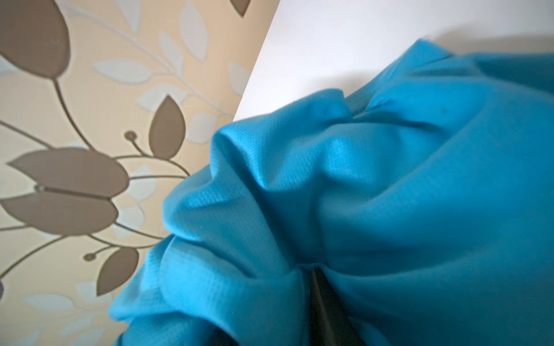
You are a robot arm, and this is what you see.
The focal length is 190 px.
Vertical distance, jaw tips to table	42 millimeters.
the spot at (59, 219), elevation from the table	176 millimeters.
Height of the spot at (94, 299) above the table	90 millimeters.
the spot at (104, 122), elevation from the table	163 millimeters.
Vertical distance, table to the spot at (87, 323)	86 millimeters.
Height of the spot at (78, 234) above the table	146 millimeters.
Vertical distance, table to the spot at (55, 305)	144 millimeters.
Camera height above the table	112 millimeters.
